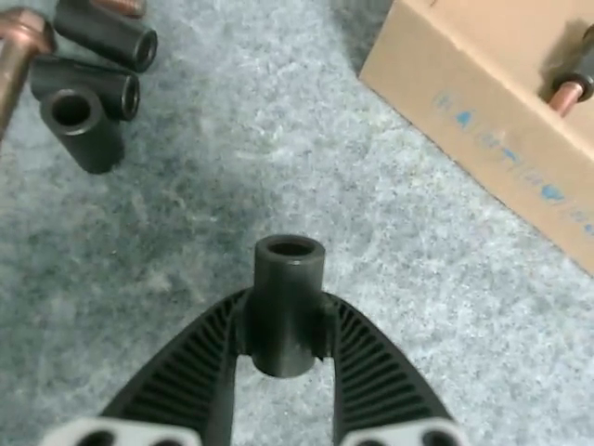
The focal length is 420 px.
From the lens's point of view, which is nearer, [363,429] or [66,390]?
[363,429]

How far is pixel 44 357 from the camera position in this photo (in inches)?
5.62

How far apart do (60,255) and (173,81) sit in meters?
0.080

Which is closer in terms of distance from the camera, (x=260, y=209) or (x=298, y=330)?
(x=298, y=330)

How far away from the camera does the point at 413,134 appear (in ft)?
0.608

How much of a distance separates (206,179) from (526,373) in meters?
0.151

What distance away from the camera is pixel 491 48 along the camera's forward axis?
204 millimetres

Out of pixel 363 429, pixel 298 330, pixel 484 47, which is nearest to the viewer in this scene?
pixel 363 429

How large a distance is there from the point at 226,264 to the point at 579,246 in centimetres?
14.6

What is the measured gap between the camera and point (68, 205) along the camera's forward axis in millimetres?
155

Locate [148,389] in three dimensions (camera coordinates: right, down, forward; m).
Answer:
(-0.032, 0.033, 0.085)

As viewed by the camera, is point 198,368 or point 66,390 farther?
point 66,390

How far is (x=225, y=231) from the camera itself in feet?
0.533

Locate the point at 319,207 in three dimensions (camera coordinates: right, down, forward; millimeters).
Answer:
(5, -7, 171)

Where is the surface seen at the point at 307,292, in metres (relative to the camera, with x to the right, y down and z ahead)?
(0.000, 0.018, 0.109)

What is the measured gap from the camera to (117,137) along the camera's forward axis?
5.98 inches

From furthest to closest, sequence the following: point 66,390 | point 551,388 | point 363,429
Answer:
point 551,388 → point 66,390 → point 363,429

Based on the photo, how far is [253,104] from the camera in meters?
0.177

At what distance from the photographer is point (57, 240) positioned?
0.152 metres

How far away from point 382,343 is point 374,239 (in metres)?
0.074

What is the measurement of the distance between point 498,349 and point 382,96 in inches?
4.61

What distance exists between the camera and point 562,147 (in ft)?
0.451

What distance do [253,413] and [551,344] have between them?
125 mm
